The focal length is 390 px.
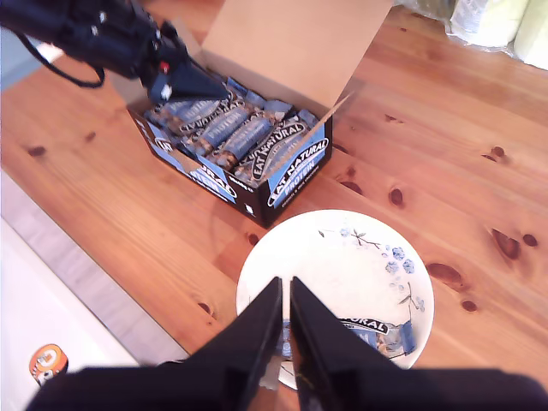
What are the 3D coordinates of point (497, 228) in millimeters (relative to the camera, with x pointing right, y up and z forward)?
(251, -24, 449)

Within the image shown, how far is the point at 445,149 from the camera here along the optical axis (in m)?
0.522

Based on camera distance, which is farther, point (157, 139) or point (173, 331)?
point (157, 139)

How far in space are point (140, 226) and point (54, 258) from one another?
112mm

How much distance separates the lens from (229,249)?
47.3 cm

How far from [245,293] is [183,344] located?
87mm

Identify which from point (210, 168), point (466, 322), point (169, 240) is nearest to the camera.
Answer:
point (466, 322)

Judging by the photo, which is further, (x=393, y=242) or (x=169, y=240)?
(x=169, y=240)

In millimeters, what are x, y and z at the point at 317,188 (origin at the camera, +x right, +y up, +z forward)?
(49, 25, 510)

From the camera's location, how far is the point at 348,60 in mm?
460

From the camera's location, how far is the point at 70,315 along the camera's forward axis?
434mm

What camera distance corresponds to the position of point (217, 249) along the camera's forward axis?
1.557 ft

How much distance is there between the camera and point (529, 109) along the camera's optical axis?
54.4 centimetres

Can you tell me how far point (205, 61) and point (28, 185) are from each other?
1.044ft

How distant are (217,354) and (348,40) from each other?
1.496 ft

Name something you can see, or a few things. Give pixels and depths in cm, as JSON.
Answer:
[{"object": "plate", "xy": [325, 258], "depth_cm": 44.3}]

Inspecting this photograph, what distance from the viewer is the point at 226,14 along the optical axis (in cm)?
54.8

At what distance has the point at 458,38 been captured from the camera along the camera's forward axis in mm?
641
